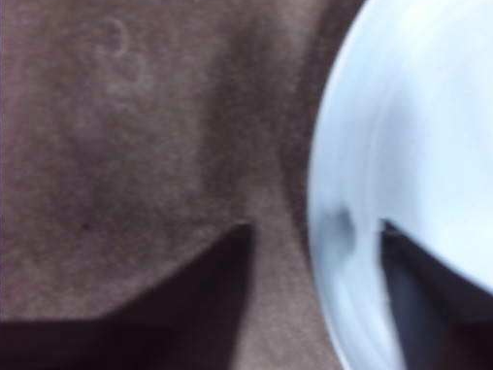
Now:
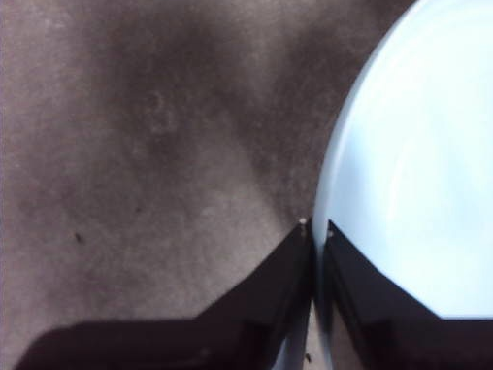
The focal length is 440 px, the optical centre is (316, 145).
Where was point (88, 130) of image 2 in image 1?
out of view
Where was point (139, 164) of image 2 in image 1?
[88, 146]
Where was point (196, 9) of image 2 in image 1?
out of view
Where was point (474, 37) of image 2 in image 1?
out of view
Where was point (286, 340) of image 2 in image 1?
on the gripper
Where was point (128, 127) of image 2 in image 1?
[69, 81]
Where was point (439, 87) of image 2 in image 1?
out of view
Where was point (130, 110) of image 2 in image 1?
[73, 50]
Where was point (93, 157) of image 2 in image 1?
[8, 132]
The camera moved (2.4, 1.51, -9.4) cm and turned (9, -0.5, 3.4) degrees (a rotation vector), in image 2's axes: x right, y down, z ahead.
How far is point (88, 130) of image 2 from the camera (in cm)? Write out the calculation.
In image 1: out of view, so can't triangulate
Depth by eye ≈ 22.3 cm
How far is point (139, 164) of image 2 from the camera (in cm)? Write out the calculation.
In image 1: (88, 146)
Lens distortion: small
Corrected for the turn = (88, 146) rotated by (-9, 0.5, -3.4) degrees = (92, 229)
Disparity in y = 229 - 164 = 65 px
Pixels from centre = 229 - 145 = 84 px
Depth = (focal length · move down - pixels from centre · move ahead) / disparity = (440 · 1.51 - 84 · (-9.4)) / 65 = (664.4 - (-789.6)) / 65 = 1454 / 65 = 22.4 cm
